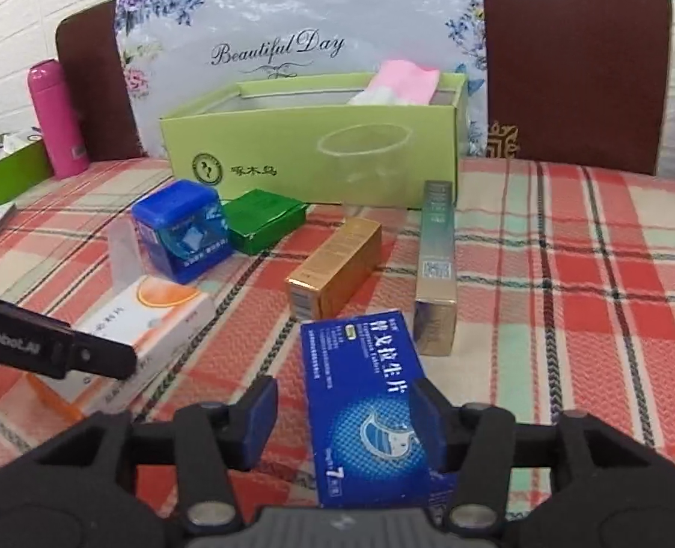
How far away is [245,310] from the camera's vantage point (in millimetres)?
282

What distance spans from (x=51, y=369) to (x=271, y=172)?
28.0cm

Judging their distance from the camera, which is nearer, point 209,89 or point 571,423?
point 571,423

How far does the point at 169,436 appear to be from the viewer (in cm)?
8.4

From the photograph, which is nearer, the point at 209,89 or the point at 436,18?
the point at 436,18

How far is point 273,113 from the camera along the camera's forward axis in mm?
353

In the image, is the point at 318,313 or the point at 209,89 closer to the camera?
the point at 318,313

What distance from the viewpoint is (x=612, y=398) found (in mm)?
193

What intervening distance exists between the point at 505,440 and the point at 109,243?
386mm

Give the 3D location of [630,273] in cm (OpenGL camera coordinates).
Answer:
(21.0, 0.0, -27.2)

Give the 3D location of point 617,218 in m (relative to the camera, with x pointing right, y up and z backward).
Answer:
(0.239, 0.048, -0.327)

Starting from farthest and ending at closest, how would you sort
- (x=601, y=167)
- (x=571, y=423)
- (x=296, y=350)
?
(x=601, y=167) → (x=296, y=350) → (x=571, y=423)

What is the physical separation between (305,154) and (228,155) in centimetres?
7.7

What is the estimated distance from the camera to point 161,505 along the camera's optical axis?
0.171 metres

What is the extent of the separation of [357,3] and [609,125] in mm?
304

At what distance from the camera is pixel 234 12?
463 mm

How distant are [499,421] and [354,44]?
1.514 ft

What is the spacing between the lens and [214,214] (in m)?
0.315

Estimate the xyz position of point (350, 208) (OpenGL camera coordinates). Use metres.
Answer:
(0.009, 0.048, -0.325)

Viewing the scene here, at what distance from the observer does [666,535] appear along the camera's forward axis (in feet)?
0.137

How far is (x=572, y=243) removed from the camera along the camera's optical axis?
0.310m

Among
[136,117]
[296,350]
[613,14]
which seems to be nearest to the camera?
[296,350]

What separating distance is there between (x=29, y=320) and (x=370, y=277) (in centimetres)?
21.4
